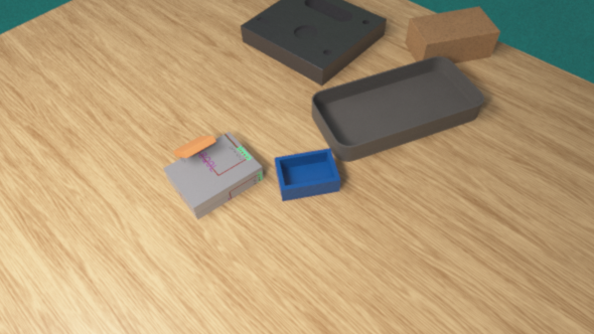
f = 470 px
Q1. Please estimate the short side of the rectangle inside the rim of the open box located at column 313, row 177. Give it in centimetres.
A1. 5.1

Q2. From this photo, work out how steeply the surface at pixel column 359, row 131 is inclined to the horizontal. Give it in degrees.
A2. 0

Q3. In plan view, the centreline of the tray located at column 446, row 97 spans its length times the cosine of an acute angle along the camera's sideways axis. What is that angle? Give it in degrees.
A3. 22

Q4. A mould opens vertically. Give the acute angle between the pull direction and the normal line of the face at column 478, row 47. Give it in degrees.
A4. 90

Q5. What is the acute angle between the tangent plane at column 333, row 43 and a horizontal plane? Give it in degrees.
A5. 0

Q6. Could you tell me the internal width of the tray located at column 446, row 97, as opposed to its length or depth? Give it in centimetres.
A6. 13.3

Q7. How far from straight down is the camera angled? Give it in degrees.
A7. 38

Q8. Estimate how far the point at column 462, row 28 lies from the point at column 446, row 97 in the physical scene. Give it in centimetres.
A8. 13.9

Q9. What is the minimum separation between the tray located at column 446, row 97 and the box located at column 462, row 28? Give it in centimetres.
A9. 1.0

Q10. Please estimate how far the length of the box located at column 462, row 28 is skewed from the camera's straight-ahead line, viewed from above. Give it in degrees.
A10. 79

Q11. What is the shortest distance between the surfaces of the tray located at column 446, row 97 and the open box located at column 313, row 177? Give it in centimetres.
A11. 1.1

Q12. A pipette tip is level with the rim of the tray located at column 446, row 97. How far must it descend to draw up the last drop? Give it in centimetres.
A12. 3.4

